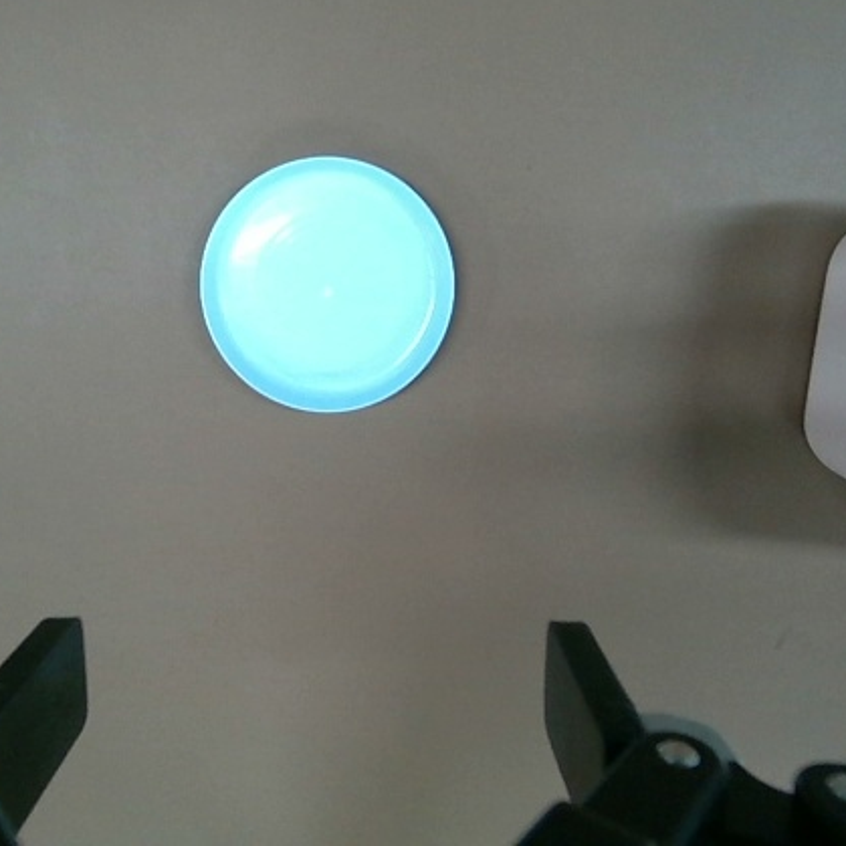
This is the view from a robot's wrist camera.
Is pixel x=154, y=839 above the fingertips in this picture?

no

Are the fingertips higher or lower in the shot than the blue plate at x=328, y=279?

lower

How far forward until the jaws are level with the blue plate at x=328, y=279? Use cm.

43.0 centimeters

